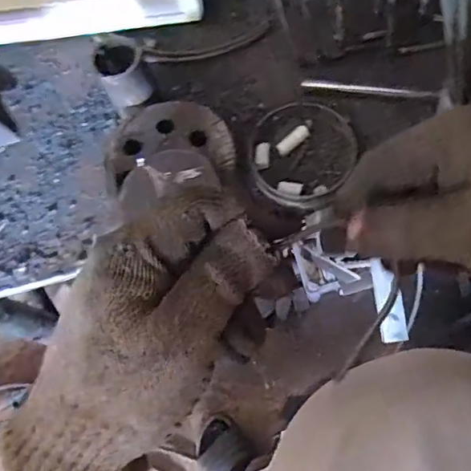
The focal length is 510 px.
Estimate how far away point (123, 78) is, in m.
0.392
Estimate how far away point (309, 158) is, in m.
0.432
